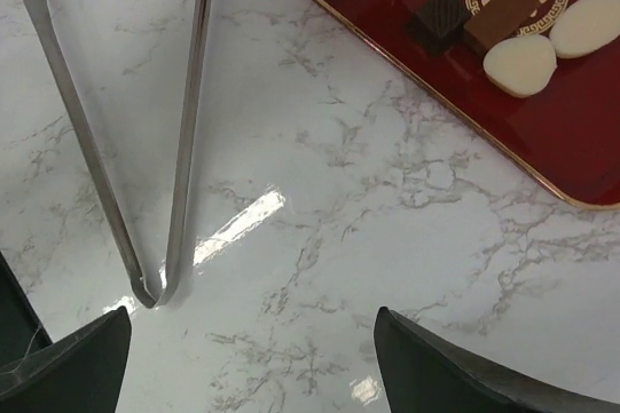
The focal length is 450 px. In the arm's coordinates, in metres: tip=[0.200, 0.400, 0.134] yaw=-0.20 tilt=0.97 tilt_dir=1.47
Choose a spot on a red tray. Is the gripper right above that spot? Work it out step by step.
Red tray: at (562, 134)
Spot straight below the gripper: (282, 313)
Gap right in the picture ≈ 0.159 m
Gap up in the picture ≈ 0.100 m
Picture right, in the arm's axes = (cos(yaw), sin(yaw)) = (cos(-0.20), sin(-0.20)) = (0.980, -0.199)
Picture up, in the arm's axes = (-sin(yaw), cos(yaw)) = (0.199, 0.980)
Move = gap right × picture right + gap up × picture up = 0.159 × (0.980, -0.199) + 0.100 × (0.199, 0.980) = (0.176, 0.066) m
Goal = tip + move = (0.200, 0.400) + (0.176, 0.066) = (0.376, 0.466) m
Length of the move = √(0.176² + 0.066²) = 0.188 m
Lined up (within 0.02 m)? 0.188 ≥ 0.02, so no
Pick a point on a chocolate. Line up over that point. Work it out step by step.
Chocolate: at (511, 7)
Spot straight below the gripper: (282, 313)
Gap right in the picture ≈ 0.129 m
Gap up in the picture ≈ 0.165 m
Picture right, in the arm's axes = (cos(yaw), sin(yaw)) = (cos(-0.20), sin(-0.20)) = (0.980, -0.199)
Picture up, in the arm's axes = (-sin(yaw), cos(yaw)) = (0.199, 0.980)
Move = gap right × picture right + gap up × picture up = 0.129 × (0.980, -0.199) + 0.165 × (0.199, 0.980) = (0.159, 0.136) m
Goal = tip + move = (0.200, 0.400) + (0.159, 0.136) = (0.359, 0.536) m
Length of the move = √(0.159² + 0.136²) = 0.209 m
Lined up before moving (within 0.02 m)? 0.209 ≥ 0.02, so no
